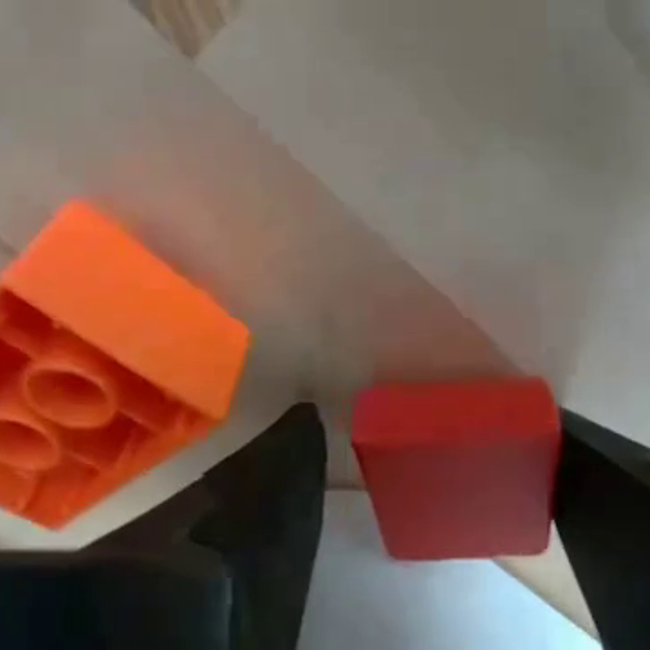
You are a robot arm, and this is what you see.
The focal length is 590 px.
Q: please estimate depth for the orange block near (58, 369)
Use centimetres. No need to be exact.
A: 8
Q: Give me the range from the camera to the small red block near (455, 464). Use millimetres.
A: 101
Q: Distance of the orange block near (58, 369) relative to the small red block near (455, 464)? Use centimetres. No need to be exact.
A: 6
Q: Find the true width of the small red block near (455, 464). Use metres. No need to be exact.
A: 0.03
